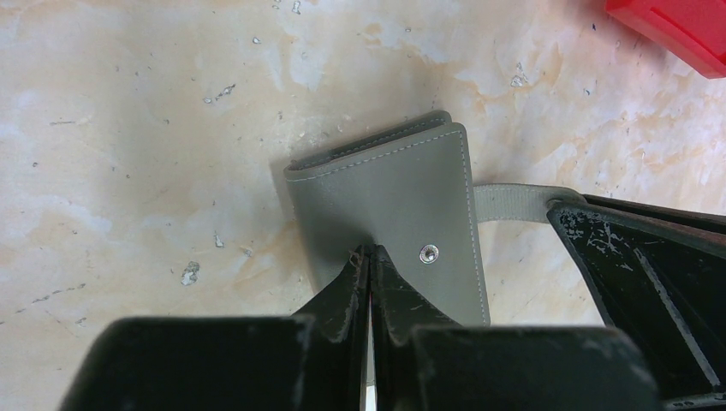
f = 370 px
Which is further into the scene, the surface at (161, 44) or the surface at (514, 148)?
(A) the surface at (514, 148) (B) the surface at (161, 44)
A
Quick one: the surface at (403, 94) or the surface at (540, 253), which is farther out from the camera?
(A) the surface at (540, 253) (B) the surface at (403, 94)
A
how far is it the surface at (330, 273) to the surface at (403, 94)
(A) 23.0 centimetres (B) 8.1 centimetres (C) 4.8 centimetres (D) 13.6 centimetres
B
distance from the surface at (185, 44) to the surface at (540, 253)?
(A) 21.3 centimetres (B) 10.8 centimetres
A
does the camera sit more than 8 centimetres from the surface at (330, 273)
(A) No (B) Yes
B
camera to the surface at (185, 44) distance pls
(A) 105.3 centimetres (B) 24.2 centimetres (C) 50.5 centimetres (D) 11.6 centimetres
D
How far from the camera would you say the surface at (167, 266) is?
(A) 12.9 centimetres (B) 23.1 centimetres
A
